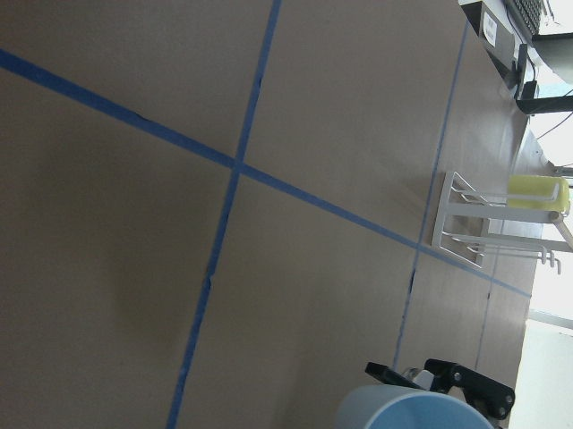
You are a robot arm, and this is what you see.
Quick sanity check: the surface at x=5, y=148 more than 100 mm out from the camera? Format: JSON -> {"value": true}
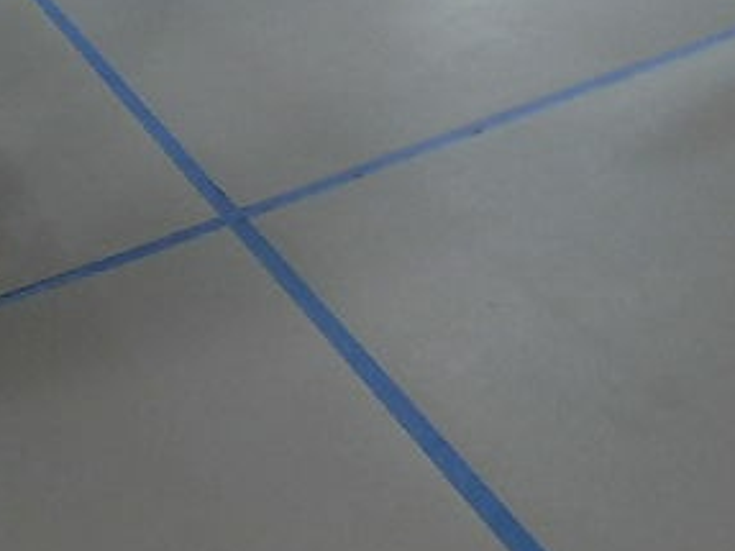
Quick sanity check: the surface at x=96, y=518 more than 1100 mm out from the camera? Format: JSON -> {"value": false}
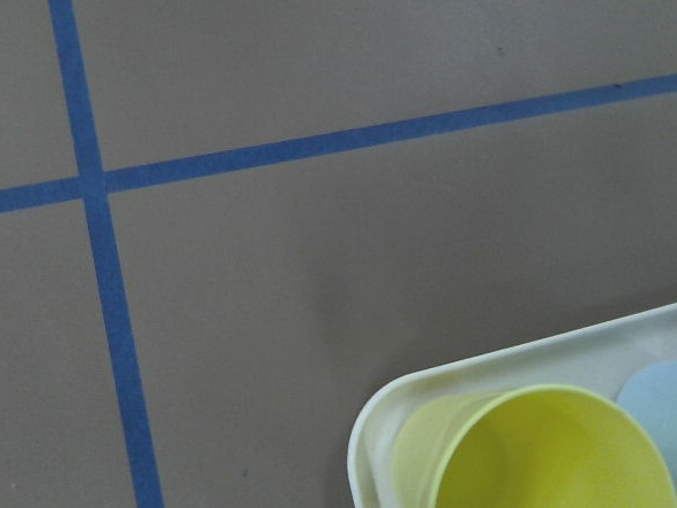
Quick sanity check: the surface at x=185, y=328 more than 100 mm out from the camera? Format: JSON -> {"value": true}
